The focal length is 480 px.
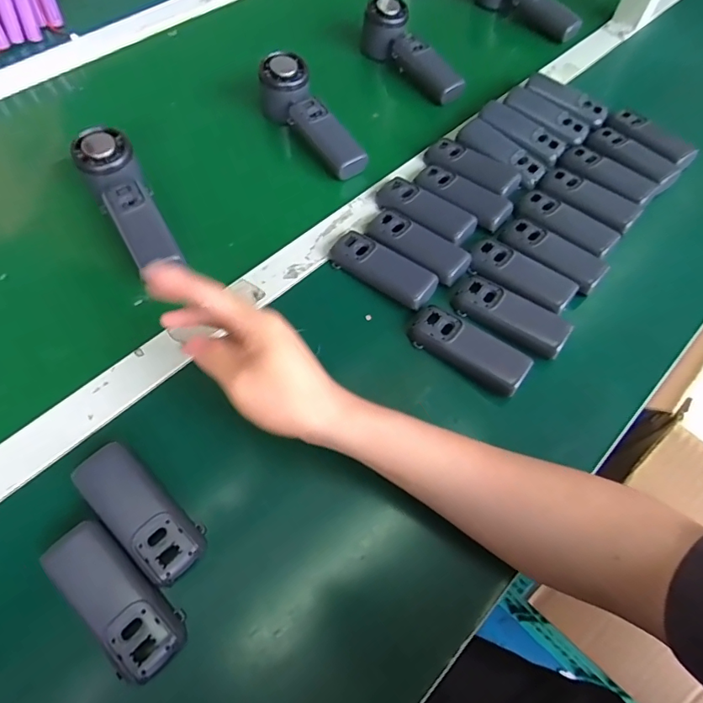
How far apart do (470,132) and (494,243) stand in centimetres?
15.7

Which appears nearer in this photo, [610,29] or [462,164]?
[462,164]

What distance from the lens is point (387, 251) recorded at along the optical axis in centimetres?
45.5

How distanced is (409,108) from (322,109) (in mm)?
150

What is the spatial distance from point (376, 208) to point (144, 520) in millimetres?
358

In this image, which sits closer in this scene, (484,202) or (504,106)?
(484,202)

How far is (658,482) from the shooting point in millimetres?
406

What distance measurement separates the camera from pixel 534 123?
548mm

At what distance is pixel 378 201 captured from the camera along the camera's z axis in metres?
0.503

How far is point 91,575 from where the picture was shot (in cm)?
31.4

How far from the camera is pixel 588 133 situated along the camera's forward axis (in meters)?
0.546

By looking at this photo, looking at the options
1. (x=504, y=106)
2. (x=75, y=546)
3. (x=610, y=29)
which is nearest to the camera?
(x=75, y=546)

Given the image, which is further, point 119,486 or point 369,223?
point 369,223

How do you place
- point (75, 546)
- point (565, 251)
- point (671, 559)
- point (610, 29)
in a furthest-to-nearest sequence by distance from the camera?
1. point (610, 29)
2. point (565, 251)
3. point (75, 546)
4. point (671, 559)

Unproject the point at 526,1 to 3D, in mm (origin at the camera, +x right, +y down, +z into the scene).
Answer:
(240, -480, 654)

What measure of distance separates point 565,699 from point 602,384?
28.7 centimetres

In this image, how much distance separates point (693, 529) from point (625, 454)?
0.193m

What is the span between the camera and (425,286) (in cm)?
43.8

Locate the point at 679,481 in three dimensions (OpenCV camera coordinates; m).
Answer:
(0.276, 0.109, 0.402)

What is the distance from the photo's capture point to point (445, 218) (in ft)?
1.574

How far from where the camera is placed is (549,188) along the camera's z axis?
20.11 inches

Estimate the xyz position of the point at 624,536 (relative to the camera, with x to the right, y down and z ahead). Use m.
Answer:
(0.166, 0.113, 0.290)
